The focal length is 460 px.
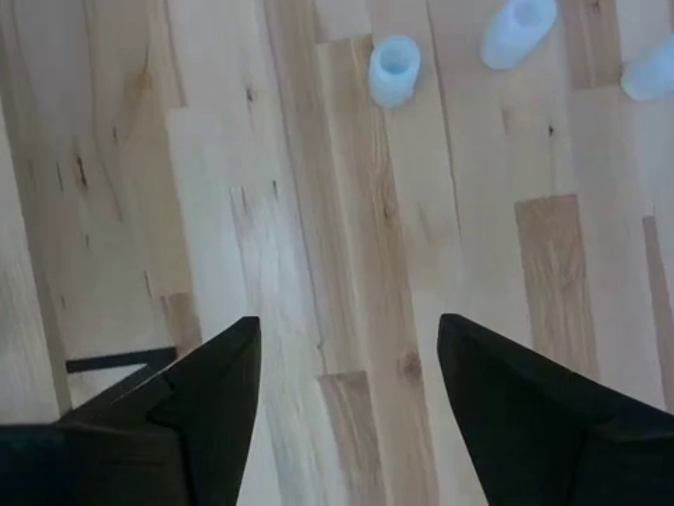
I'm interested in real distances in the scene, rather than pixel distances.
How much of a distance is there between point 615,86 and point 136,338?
42.8 centimetres

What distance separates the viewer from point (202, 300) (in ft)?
1.23

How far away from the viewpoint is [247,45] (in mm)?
361

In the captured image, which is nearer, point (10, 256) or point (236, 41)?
point (10, 256)

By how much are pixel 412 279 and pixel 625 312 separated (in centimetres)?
16.4

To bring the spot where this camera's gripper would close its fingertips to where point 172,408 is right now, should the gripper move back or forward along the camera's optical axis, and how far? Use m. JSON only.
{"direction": "back", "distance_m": 0.048}

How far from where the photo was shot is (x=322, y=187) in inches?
14.36

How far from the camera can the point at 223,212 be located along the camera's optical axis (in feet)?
1.21

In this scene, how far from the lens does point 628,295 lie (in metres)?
0.36

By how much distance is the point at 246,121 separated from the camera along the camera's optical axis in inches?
14.35

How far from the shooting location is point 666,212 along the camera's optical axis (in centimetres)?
35.5

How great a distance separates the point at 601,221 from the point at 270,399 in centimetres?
29.7

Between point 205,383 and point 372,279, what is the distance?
30.2 centimetres

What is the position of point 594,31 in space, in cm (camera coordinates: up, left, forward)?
(16.4, -19.1, 35.0)

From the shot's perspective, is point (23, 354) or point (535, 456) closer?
point (535, 456)

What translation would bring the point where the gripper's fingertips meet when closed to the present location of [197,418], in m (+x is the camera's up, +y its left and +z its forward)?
(-0.003, 0.023, -0.048)

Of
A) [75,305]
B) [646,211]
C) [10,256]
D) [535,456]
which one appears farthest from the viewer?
[75,305]

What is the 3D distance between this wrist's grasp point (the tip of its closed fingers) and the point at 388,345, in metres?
0.27

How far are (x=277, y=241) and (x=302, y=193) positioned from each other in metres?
0.04

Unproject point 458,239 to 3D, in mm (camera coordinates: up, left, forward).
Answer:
(10, -94, 363)

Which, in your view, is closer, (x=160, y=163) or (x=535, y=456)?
(x=535, y=456)

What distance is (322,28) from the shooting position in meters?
0.36

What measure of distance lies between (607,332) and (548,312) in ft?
0.15

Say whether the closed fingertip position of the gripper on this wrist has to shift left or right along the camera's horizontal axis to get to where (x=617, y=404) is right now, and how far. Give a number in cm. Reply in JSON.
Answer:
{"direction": "right", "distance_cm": 3.6}

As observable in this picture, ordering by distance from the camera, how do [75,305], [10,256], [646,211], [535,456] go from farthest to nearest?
[75,305] → [646,211] → [10,256] → [535,456]

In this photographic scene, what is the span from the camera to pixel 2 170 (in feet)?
0.74

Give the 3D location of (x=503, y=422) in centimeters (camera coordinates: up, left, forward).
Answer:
(-2.9, -2.8, 7.9)
